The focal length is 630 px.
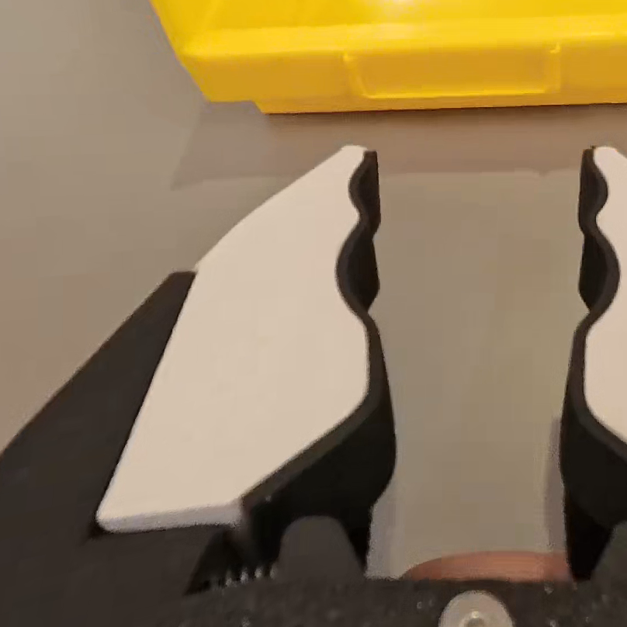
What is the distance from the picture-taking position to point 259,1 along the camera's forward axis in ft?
0.904

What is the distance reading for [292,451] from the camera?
74mm

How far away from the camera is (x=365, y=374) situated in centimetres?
7.9

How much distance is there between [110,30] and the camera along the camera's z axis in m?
0.350
